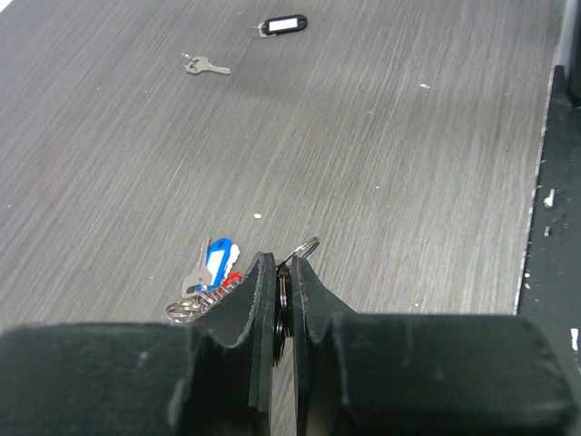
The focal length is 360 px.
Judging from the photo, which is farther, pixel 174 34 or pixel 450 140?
pixel 174 34

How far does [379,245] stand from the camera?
257mm

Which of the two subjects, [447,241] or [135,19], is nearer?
[447,241]

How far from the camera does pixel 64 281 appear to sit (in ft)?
0.959

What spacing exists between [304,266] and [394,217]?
0.508ft

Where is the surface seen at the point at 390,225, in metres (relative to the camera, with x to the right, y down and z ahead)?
(0.073, 0.004, 0.262)

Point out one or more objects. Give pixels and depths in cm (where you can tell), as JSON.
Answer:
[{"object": "blue tag", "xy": [216, 260], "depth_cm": 27.3}, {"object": "metal ring", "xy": [307, 246]}]

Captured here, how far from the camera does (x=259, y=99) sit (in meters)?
0.341

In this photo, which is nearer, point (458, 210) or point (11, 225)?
point (458, 210)

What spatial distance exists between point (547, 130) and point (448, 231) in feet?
0.385

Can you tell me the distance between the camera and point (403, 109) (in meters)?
0.305

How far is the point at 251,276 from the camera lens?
11.7cm

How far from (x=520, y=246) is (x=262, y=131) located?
0.222 meters

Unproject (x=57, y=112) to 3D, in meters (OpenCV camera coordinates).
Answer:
(-0.257, -0.119, 0.388)

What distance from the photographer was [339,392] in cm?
3.7

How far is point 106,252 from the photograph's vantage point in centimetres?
29.7

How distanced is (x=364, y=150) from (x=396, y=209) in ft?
0.195

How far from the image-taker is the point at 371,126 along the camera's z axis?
0.995 ft
